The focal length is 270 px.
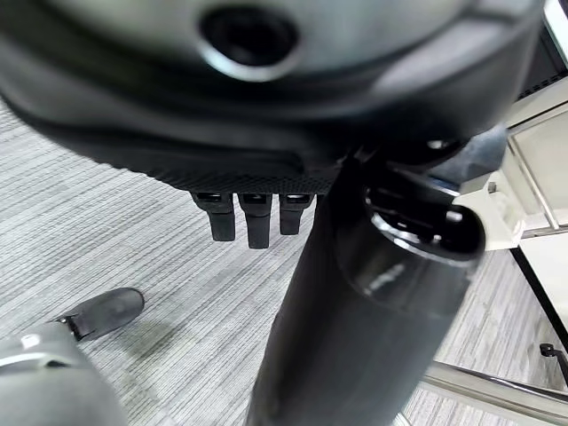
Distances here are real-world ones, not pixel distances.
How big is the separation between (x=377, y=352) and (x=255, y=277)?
63.0 cm

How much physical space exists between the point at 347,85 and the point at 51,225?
2.225 feet

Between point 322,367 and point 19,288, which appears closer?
point 322,367

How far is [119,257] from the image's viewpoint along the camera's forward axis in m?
0.565

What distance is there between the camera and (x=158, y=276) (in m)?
0.590

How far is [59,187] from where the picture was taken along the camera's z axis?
1.764ft

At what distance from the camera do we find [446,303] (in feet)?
0.237

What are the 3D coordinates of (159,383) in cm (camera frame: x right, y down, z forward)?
(-28.6, 33.3, 55.9)

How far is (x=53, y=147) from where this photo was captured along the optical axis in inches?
21.36

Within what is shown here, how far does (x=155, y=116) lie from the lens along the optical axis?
5.8 centimetres

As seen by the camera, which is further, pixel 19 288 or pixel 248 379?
pixel 248 379

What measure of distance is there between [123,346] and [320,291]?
2.026 feet

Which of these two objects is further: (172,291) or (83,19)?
(172,291)

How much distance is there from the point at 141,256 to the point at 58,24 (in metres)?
0.624

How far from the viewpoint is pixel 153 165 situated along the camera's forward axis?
2.82 inches

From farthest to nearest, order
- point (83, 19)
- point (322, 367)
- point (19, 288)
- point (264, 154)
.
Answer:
point (19, 288) > point (322, 367) > point (264, 154) > point (83, 19)

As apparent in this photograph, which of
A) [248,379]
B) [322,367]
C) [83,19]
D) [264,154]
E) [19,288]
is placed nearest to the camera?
[83,19]

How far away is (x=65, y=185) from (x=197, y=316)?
383 millimetres

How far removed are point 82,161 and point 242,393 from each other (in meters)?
0.620

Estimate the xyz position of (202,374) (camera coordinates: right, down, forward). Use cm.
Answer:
(-21.0, 33.7, 59.9)

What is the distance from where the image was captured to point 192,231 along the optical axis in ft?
2.088

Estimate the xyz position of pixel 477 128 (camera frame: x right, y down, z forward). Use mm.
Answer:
(42, -22, 62)

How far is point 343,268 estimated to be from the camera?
0.258ft
